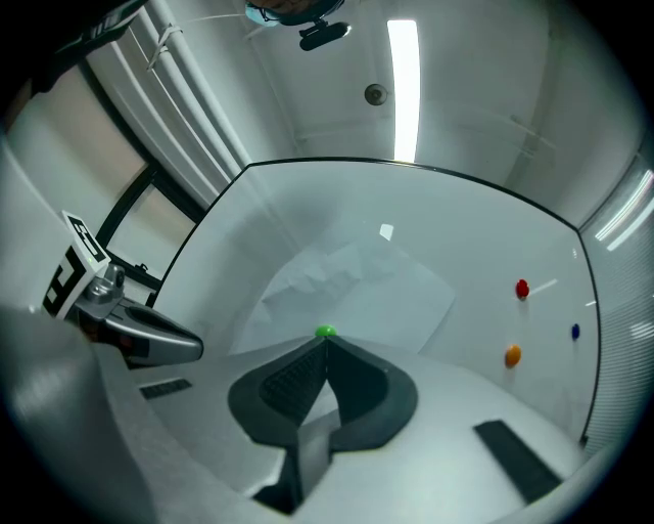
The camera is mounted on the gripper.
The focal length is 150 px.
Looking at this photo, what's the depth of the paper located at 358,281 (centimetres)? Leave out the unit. 21.2
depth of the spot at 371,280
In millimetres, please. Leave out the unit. 208
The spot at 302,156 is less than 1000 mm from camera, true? No
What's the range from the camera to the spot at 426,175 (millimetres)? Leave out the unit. 289
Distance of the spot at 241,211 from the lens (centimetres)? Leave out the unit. 35.7
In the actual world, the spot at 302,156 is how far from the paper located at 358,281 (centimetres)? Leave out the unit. 232.7
